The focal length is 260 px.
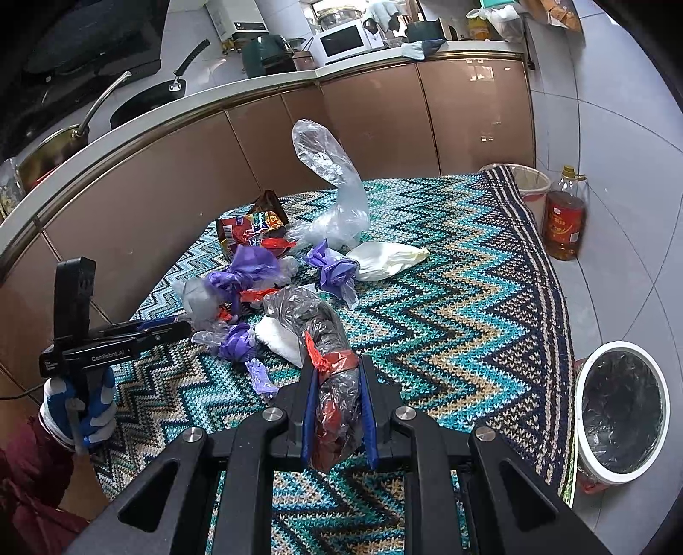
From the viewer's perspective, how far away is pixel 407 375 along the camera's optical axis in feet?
0.557

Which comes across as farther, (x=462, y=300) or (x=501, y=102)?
(x=501, y=102)

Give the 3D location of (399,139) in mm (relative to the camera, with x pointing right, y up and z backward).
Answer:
(276, 702, -996)

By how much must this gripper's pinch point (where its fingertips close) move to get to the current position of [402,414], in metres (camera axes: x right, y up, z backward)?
(0.020, -0.001, 0.053)

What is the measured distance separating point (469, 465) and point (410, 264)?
0.651ft

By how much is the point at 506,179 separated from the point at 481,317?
24.2 centimetres

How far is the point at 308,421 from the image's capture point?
7.7 centimetres

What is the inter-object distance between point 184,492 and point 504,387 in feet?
0.556

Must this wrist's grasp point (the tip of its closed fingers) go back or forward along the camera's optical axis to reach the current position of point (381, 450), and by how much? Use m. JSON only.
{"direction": "back", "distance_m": 0.062}

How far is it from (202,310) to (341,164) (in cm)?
20.0

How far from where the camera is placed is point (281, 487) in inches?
5.29

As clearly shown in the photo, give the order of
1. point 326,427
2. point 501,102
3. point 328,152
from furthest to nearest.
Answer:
point 501,102
point 328,152
point 326,427

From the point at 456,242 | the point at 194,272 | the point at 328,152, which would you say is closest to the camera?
the point at 328,152

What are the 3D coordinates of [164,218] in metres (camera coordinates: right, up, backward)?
(-0.398, 0.182, -0.490)

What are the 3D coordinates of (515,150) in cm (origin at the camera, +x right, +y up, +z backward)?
(75.1, 62.1, -79.0)

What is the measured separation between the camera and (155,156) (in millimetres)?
428

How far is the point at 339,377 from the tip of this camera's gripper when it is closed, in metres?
0.024

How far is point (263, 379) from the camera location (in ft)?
0.601

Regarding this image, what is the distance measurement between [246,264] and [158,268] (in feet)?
1.322

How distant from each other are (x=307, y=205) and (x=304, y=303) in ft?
1.041

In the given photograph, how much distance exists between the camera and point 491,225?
24.7 centimetres

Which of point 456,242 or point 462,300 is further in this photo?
point 456,242

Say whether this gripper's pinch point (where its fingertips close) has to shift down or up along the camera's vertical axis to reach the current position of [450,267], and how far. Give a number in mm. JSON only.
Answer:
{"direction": "up", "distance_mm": 65}

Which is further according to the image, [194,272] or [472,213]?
[194,272]

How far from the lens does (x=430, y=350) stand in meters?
0.176

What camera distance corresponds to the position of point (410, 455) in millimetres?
63

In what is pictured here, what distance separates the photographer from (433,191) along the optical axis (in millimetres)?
336
